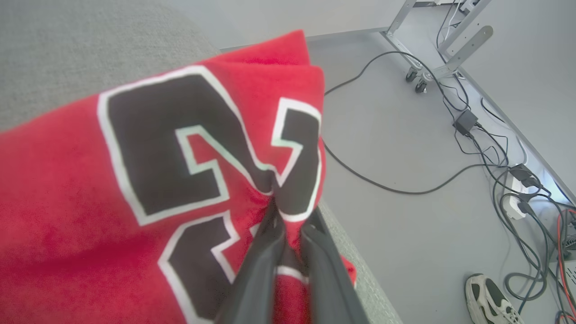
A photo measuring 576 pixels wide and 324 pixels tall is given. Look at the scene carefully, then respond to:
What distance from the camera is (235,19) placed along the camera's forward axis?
1.651 feet

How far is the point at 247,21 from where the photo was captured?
523 mm

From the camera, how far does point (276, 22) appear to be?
0.567 metres

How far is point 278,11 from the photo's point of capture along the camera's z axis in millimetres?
548

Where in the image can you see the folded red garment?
[67, 188]
